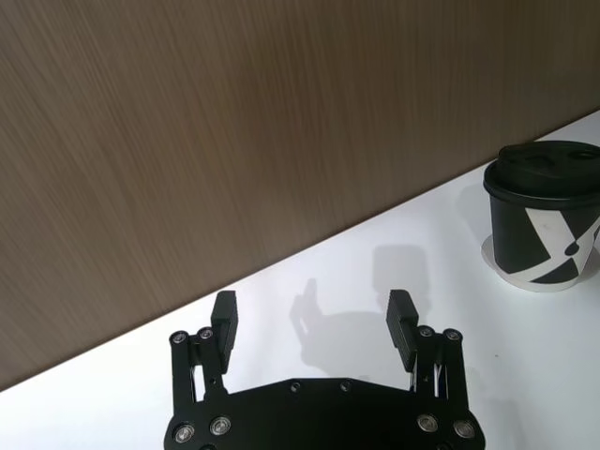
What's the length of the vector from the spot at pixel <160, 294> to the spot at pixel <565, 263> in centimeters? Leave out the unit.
36.0
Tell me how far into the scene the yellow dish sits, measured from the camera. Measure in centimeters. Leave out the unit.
No yellow dish visible
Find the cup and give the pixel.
<544, 225>
